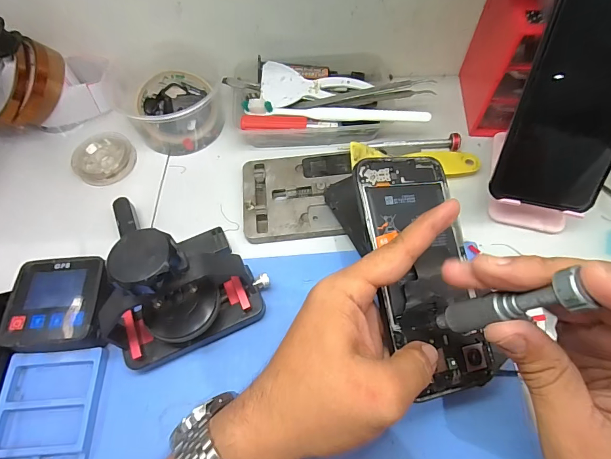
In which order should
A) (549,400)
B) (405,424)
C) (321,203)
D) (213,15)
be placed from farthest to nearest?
1. (213,15)
2. (321,203)
3. (405,424)
4. (549,400)

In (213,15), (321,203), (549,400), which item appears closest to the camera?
(549,400)

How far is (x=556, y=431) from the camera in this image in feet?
0.524

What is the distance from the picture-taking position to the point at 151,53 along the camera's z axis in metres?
0.404

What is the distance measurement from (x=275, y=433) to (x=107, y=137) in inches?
13.67

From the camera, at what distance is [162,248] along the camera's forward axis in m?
0.213

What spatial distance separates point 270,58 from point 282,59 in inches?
0.55

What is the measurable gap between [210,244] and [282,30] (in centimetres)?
24.6

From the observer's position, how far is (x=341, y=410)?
17.3cm

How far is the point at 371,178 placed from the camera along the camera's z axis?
256 mm

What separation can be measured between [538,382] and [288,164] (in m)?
0.274

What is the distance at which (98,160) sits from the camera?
0.394 meters

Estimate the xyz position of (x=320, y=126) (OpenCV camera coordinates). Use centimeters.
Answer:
(1.6, -10.4, 37.6)

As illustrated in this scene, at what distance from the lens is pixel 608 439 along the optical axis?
0.153 meters

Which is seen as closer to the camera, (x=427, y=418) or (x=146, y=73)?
(x=427, y=418)

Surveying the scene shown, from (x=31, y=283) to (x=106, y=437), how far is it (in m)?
0.131

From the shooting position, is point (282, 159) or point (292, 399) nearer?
point (292, 399)

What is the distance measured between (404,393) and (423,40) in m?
0.380

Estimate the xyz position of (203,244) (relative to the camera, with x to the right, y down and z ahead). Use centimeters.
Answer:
(-8.8, 1.3, 31.8)

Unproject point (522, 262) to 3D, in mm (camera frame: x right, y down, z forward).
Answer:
(94, 14, 159)

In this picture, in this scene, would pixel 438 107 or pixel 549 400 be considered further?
pixel 438 107

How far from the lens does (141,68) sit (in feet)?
1.354

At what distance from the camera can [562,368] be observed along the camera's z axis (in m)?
0.166
